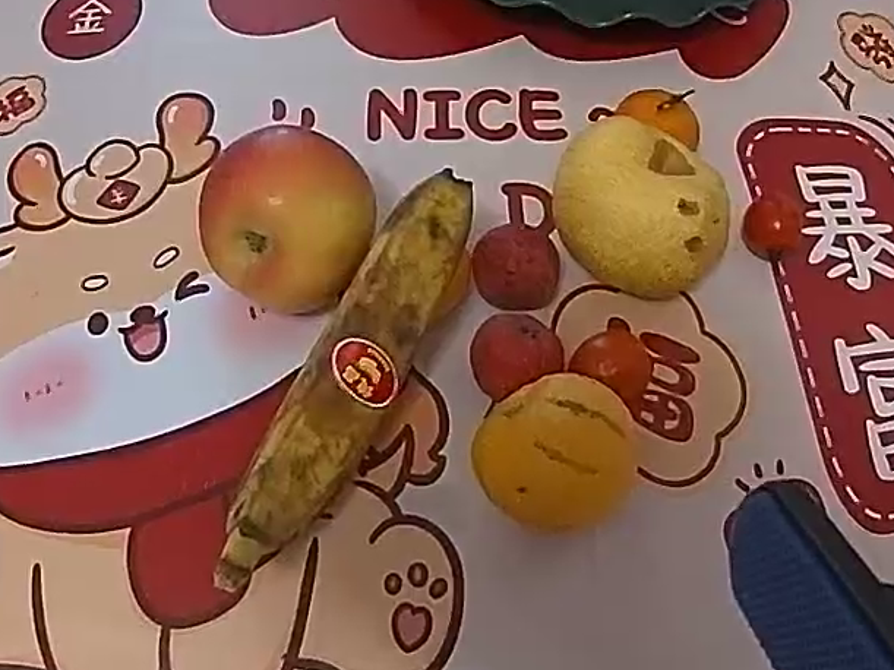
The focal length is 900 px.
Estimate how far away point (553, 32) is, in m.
0.44
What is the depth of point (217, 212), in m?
0.33
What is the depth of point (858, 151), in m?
0.40
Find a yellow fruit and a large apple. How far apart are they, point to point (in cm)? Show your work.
Yellow fruit: pixel (634, 204), depth ≈ 31.5 cm
Large apple: pixel (284, 198), depth ≈ 31.9 cm
Gap in the image plane ≈ 12.6 cm
Depth gap = 31.9 - 31.5 = 0.4 cm
Straight-line distance = sqrt(gap in the image plane^2 + depth gap^2) = sqrt(12.6^2 + 0.4^2) = 12.6 cm
